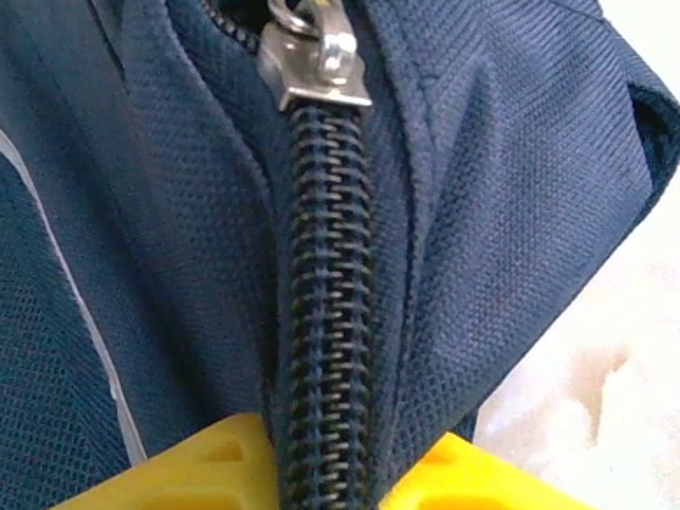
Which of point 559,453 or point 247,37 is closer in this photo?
point 247,37

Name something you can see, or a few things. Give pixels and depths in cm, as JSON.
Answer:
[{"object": "silver slider", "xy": [316, 65], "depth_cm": 6.2}, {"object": "black zip teeth", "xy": [326, 276], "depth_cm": 5.9}]

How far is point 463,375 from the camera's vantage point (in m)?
0.073

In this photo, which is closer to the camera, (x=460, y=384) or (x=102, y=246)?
(x=460, y=384)

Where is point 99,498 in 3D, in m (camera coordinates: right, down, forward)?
(-0.025, 0.025, 0.071)

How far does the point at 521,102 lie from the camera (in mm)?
80

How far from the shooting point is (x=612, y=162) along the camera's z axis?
0.087 metres

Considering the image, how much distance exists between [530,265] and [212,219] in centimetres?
3.6

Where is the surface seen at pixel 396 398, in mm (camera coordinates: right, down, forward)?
(5, 13, 66)

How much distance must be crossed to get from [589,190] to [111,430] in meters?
0.089

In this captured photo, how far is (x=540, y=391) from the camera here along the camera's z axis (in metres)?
0.190

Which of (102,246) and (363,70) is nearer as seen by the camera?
(363,70)

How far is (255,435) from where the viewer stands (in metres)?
0.087

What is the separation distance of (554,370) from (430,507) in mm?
127

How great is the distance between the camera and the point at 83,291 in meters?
0.134

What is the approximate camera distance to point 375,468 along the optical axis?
0.197 ft

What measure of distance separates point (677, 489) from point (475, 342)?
0.128 metres

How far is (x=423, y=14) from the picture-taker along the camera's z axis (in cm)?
7.4
